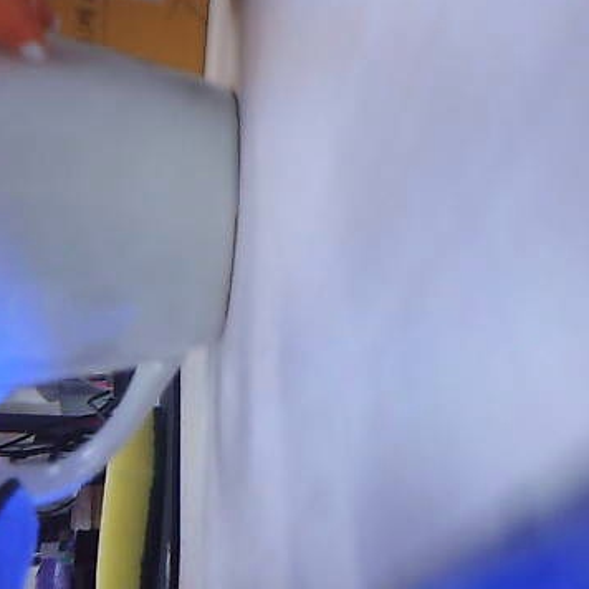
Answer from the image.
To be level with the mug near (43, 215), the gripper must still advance 8 cm.
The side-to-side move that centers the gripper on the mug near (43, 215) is 7 cm left.
